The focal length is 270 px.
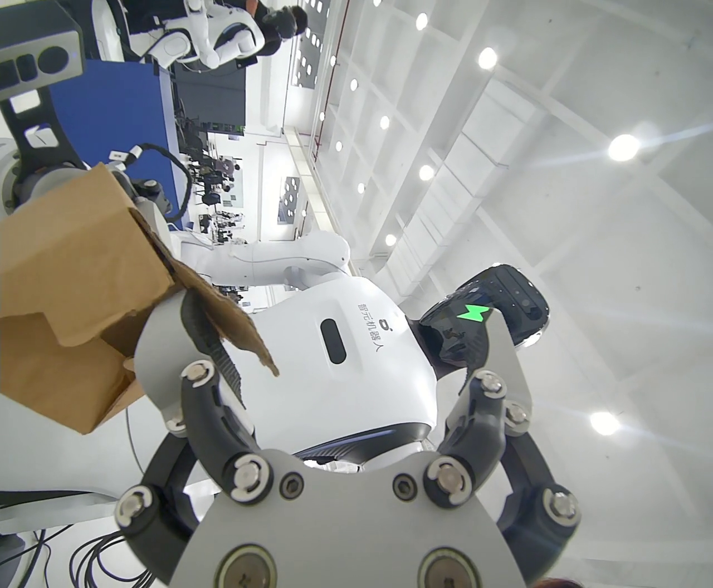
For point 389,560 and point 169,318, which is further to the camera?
point 169,318

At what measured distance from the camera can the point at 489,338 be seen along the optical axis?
0.328 feet

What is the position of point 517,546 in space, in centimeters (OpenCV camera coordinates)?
(3.9, 5.6, 5.6)

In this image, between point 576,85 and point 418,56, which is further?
point 418,56

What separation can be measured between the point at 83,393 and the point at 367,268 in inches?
249.55

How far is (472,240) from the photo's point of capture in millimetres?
4560

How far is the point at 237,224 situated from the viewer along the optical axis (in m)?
7.043

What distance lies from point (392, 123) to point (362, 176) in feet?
4.234

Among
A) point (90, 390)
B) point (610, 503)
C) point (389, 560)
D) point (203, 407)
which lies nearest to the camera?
point (389, 560)

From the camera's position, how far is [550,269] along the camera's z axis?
3399 millimetres

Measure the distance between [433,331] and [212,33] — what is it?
242.7 centimetres

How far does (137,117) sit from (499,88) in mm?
4645

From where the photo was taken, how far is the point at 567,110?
2.967m

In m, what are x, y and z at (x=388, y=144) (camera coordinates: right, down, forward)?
(0.811, -3.043, 5.097)

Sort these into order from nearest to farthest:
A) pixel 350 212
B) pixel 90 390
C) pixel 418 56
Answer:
1. pixel 90 390
2. pixel 418 56
3. pixel 350 212

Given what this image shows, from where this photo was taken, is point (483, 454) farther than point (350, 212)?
No

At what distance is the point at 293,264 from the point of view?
51.7 cm

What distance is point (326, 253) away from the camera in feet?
1.708

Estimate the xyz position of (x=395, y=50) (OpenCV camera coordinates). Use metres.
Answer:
(0.871, -4.512, 4.562)

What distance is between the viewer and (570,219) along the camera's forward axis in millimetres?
3121

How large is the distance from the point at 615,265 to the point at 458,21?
3910 millimetres

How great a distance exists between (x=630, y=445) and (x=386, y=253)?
504.6 centimetres

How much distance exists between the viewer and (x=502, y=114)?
11.763ft
